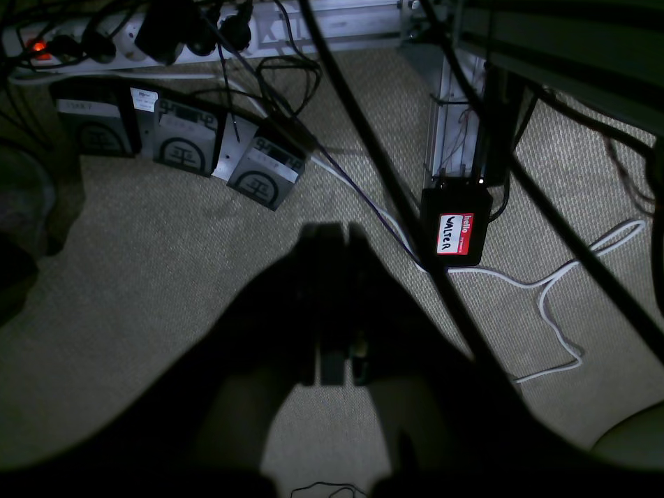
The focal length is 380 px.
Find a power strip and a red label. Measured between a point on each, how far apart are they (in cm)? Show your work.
Power strip: at (82, 37), depth ≈ 42.4 cm
Red label: at (455, 229), depth ≈ 58.2 cm
Offset in the image plane ≈ 51.7 cm
Depth offset = 58.2 - 42.4 = 15.8 cm
Distance = sqrt(offset in the image plane^2 + depth offset^2) = sqrt(51.7^2 + 15.8^2) = 54.1 cm
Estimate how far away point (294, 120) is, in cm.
55.8
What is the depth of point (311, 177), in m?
0.604
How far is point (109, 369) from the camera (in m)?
0.865
